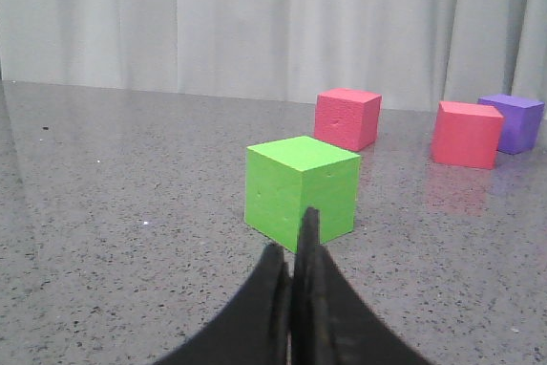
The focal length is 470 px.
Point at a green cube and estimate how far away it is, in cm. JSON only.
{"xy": [296, 173], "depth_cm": 30.4}
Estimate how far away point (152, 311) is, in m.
0.257
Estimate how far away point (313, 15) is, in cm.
74.6
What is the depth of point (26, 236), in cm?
32.1
